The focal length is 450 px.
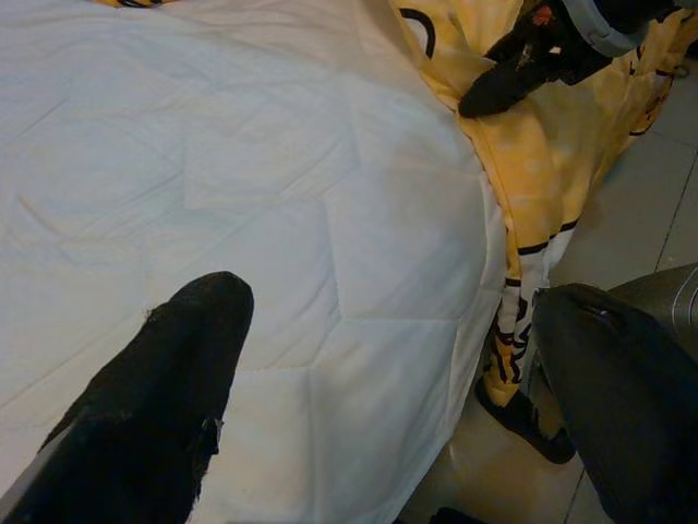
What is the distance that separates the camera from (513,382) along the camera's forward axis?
45.4 cm

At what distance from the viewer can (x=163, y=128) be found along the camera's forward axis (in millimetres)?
329

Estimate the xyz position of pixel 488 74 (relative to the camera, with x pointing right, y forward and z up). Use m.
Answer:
(0.092, 0.303, 0.128)

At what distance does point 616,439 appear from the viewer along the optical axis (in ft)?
0.232

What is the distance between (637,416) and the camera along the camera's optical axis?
0.067 metres

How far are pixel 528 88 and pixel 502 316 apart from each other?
0.609ft

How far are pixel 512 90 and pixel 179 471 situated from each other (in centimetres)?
29.7

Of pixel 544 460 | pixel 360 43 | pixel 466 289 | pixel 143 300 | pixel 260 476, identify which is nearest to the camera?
pixel 260 476

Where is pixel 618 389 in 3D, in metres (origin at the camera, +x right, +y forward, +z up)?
(0.043, 0.071, -0.020)

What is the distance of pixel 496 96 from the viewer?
1.000 ft

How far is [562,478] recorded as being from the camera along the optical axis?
2.513ft

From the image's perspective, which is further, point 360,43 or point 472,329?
point 360,43

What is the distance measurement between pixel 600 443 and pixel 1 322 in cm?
30.9

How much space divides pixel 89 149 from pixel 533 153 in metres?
0.326

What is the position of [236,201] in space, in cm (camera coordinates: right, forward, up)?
(-7.8, 29.7, 4.0)

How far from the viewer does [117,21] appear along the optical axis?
0.393 metres

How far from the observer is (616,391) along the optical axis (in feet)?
0.235

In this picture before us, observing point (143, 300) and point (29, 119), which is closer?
point (143, 300)

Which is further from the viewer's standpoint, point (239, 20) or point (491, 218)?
point (239, 20)

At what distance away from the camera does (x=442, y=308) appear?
0.290 m

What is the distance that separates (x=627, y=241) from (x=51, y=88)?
102.9 cm

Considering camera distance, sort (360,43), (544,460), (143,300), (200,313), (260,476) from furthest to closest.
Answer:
(544,460) > (360,43) > (143,300) > (260,476) > (200,313)

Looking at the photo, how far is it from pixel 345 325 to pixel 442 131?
16.9 centimetres
